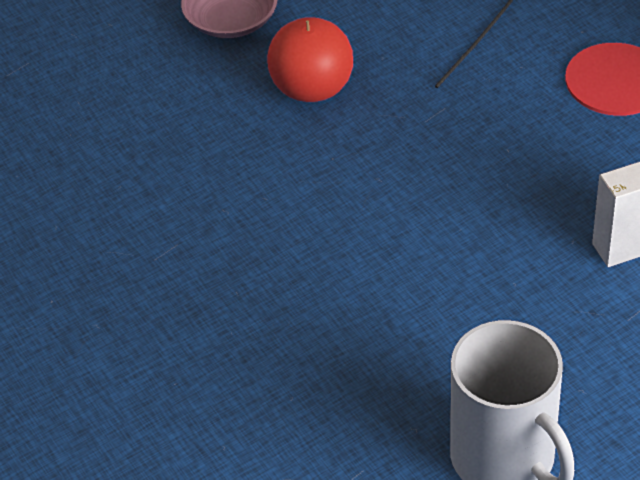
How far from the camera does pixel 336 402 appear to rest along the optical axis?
1.35m

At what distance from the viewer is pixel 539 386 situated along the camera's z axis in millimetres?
1290

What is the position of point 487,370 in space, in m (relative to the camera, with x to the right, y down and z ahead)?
(0.125, 0.097, 1.294)

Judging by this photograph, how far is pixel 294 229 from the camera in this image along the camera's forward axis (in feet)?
4.83

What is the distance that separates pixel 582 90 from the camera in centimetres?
156.1

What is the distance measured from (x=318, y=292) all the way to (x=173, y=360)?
0.13 meters

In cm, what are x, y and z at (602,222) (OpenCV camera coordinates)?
(22.9, -1.4, 140.8)

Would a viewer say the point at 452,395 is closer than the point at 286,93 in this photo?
Yes

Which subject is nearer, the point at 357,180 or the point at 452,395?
the point at 452,395

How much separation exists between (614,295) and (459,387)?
0.24 metres

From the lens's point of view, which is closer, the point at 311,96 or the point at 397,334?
the point at 397,334

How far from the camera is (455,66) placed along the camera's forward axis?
1592mm

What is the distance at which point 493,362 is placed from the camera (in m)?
1.29

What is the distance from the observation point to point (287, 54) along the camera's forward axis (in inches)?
60.15

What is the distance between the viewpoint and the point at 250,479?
130.8 cm

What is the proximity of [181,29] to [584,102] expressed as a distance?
0.39 meters

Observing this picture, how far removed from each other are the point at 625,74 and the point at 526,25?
0.11m

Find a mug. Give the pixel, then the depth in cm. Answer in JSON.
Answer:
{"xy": [507, 430], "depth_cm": 122.5}
